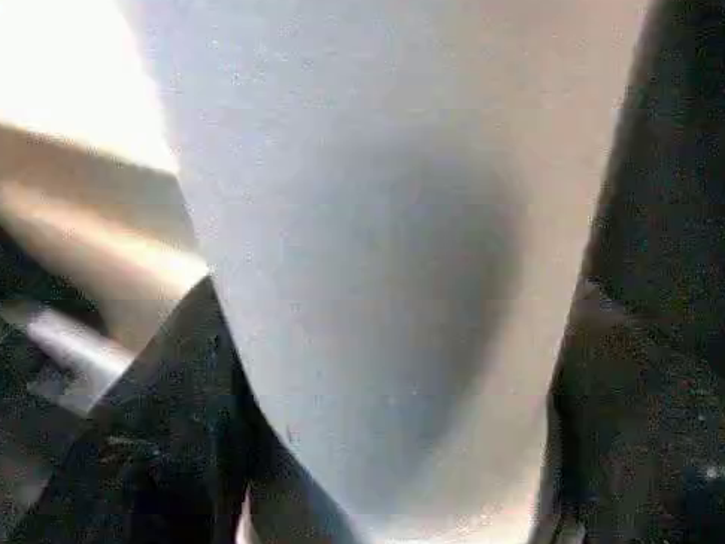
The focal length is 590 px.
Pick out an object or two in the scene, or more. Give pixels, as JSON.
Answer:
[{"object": "round tapered leg", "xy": [393, 222]}]

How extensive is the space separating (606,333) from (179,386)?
5.7cm

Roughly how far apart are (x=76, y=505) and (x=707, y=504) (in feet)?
0.22

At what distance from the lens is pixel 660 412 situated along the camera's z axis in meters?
0.07

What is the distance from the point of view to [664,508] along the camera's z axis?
0.07 m

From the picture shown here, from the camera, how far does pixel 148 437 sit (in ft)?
0.22

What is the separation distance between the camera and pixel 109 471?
63 millimetres

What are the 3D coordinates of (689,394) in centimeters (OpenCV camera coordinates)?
(3.9, 1.5, 7.0)

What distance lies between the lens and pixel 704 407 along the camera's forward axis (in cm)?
6.8

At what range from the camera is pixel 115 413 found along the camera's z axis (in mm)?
68

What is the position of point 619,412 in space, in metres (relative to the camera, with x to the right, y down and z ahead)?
(0.032, 0.018, 0.074)

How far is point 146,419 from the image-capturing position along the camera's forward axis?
0.223 feet

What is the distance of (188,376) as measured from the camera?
0.242 feet
